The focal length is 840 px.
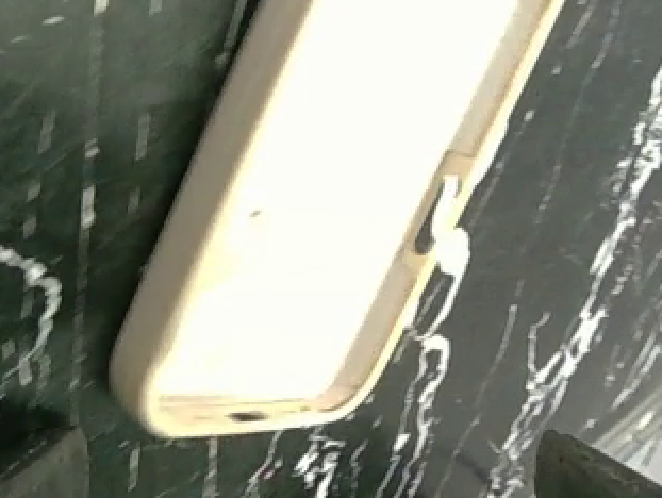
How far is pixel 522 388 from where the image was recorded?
338mm

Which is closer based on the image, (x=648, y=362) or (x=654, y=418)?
(x=648, y=362)

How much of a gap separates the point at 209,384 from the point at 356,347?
1.82 inches

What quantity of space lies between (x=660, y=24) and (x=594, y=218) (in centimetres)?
7.1

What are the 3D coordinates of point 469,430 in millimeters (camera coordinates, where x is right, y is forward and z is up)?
(53, 312, -69)

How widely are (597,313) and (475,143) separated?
201mm

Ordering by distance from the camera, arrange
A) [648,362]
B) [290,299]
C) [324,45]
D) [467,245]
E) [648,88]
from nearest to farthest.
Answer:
[324,45] < [290,299] < [467,245] < [648,88] < [648,362]

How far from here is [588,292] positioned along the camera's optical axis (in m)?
0.35

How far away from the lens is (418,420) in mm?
269

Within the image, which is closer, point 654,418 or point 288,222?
point 288,222

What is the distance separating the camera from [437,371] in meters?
0.26

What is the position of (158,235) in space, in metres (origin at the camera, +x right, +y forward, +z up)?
(-0.029, 0.142, 0.002)

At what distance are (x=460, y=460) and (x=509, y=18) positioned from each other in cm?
18.8

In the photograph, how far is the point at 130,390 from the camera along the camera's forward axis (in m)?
0.14

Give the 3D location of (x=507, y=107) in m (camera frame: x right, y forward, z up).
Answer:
(0.040, 0.194, 0.032)

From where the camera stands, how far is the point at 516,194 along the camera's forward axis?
0.25 m

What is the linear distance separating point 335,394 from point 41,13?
112mm

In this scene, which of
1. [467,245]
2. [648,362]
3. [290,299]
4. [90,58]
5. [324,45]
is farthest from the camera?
[648,362]

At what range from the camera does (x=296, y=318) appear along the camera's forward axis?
175 mm

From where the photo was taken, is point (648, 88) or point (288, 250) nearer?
point (288, 250)

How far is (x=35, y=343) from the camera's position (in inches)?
5.17

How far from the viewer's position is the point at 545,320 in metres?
0.32

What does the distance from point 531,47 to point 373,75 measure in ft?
0.16
